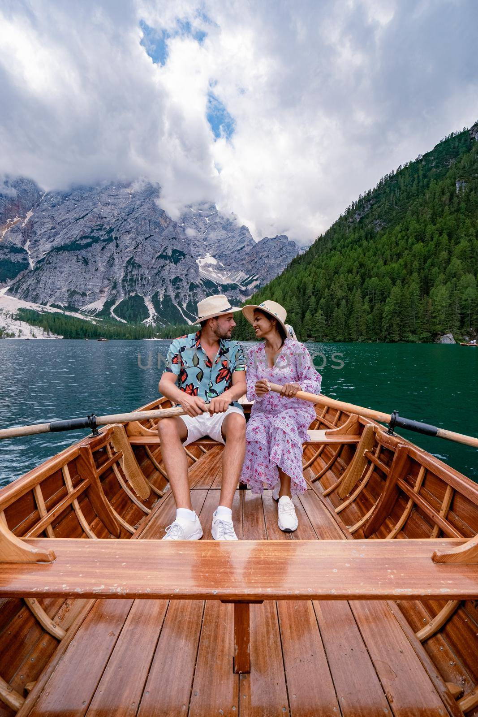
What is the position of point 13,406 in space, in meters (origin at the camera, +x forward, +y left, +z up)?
(21.27, 14.53, -3.11)

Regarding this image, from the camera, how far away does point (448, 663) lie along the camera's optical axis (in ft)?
6.94

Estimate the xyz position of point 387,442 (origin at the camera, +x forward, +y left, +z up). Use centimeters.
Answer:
(374, -169, -95)

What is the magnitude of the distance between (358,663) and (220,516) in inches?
51.0

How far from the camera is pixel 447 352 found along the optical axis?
53719 millimetres

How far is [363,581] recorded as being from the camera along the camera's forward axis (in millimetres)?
1708

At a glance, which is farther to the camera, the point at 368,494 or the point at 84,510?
the point at 368,494

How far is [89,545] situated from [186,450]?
3.97m

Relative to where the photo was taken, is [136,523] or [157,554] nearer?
[157,554]

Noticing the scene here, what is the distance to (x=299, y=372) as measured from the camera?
160 inches

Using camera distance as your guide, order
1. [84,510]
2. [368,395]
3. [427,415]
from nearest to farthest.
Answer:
[84,510]
[427,415]
[368,395]

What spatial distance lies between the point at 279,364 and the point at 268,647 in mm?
2638

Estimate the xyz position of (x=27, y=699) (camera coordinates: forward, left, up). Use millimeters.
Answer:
(1887, 1212, -1949)

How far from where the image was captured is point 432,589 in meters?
1.65

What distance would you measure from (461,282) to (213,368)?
92442 millimetres

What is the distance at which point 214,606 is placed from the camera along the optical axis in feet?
8.39

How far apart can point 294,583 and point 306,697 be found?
32.9 inches

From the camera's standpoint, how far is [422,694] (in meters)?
1.94

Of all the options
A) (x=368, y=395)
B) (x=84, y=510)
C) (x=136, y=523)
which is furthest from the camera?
(x=368, y=395)

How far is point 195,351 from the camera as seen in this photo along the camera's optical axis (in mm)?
3750

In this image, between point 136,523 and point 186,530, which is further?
point 136,523

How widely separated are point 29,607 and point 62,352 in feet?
274

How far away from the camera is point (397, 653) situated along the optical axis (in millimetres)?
2189
